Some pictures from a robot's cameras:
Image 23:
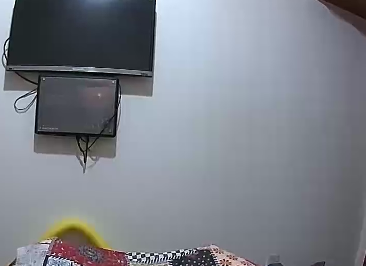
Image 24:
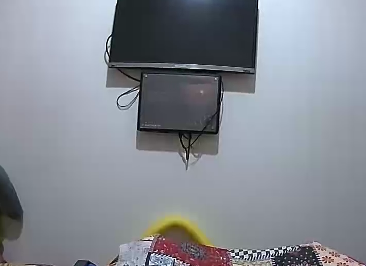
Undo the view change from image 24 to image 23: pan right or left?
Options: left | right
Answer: left
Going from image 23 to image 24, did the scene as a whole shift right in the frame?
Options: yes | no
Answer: yes
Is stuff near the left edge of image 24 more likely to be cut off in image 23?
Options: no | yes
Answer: yes
